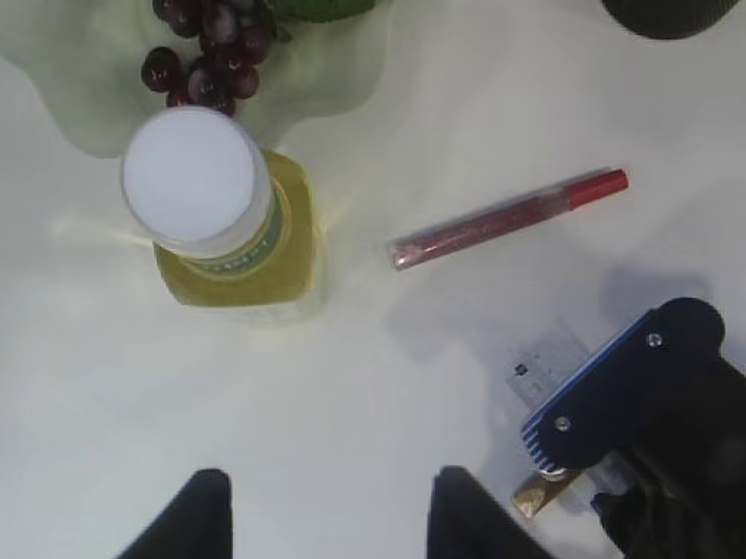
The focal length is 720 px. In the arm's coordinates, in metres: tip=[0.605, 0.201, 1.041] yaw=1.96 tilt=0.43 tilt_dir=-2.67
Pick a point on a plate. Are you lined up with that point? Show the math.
Plate: pixel (38, 74)
Where the gripper would land: (341, 417)
Offset right in the picture ≈ -0.151 m
Offset up in the picture ≈ 0.170 m
Picture right, in the arm's axes = (cos(yaw), sin(yaw)) = (cos(1.96), sin(1.96)) = (-0.379, 0.925)
Picture up, in the arm's axes = (-sin(yaw), cos(yaw)) = (-0.925, -0.379)
Move = offset right * picture right + offset up * picture up = -0.151 * (-0.379, 0.925) + 0.170 * (-0.925, -0.379) = (-0.100, -0.204) m
Target = tip + move = (0.605, 0.201) + (-0.100, -0.204) = (0.505, -0.003) m
Length of the move = sqrt((-0.100)^2 + (-0.204)^2) = 0.227 m
Lined up (within 0.02 m)? 0.227 >= 0.02, so no
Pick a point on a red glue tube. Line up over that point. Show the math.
Red glue tube: pixel (507, 217)
Where the gripper would land: (341, 417)
Offset right in the picture ≈ 0.088 m
Offset up in the picture ≈ 0.109 m
Picture right, in the arm's axes = (cos(yaw), sin(yaw)) = (cos(1.96), sin(1.96)) = (-0.379, 0.925)
Picture up, in the arm's axes = (-sin(yaw), cos(yaw)) = (-0.925, -0.379)
Move = offset right * picture right + offset up * picture up = 0.088 * (-0.379, 0.925) + 0.109 * (-0.925, -0.379) = (-0.134, 0.040) m
Target = tip + move = (0.605, 0.201) + (-0.134, 0.040) = (0.471, 0.241) m
Length of the move = sqrt((-0.134)^2 + 0.040^2) = 0.140 m
Lined up before the move (within 0.02 m)? 0.140 >= 0.02, so no
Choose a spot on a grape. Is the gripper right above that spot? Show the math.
Grape: pixel (207, 52)
Where the gripper would land: (341, 417)
Offset right in the picture ≈ -0.071 m
Offset up in the picture ≈ 0.190 m
Picture right, in the arm's axes = (cos(yaw), sin(yaw)) = (cos(1.96), sin(1.96)) = (-0.379, 0.925)
Picture up, in the arm's axes = (-sin(yaw), cos(yaw)) = (-0.925, -0.379)
Move = offset right * picture right + offset up * picture up = -0.071 * (-0.379, 0.925) + 0.190 * (-0.925, -0.379) = (-0.149, -0.138) m
Target = tip + move = (0.605, 0.201) + (-0.149, -0.138) = (0.456, 0.063) m
Length of the move = sqrt((-0.149)^2 + (-0.138)^2) = 0.203 m
Lined up (within 0.02 m)? 0.203 >= 0.02, so no
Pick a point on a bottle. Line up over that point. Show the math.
Bottle: pixel (214, 206)
Where the gripper would land: (341, 417)
Offset right in the picture ≈ -0.034 m
Offset up in the picture ≈ 0.070 m
Picture right, in the arm's axes = (cos(yaw), sin(yaw)) = (cos(1.96), sin(1.96)) = (-0.379, 0.925)
Picture up, in the arm's axes = (-sin(yaw), cos(yaw)) = (-0.925, -0.379)
Move = offset right * picture right + offset up * picture up = -0.034 * (-0.379, 0.925) + 0.070 * (-0.925, -0.379) = (-0.052, -0.058) m
Target = tip + move = (0.605, 0.201) + (-0.052, -0.058) = (0.553, 0.143) m
Length of the move = sqrt((-0.052)^2 + (-0.058)^2) = 0.078 m
Lined up before the move (within 0.02 m)? 0.078 >= 0.02, so no
